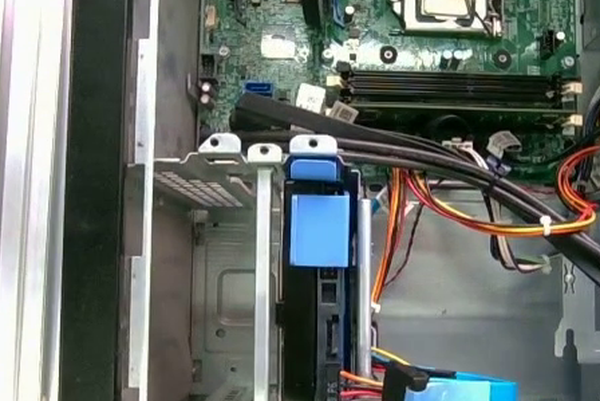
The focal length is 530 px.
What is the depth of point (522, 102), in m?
0.341
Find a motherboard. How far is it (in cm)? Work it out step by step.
Pixel: (431, 28)
Edge pixels: (201, 42), (576, 42)
Size in pixels = 576 - 201 = 375 px
Real size: about 24.4 cm
Depth = focal length * real size / size in pixels = 530 * 24.4 / 375 = 34.5 cm
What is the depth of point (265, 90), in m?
0.330
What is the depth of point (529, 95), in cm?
33.6
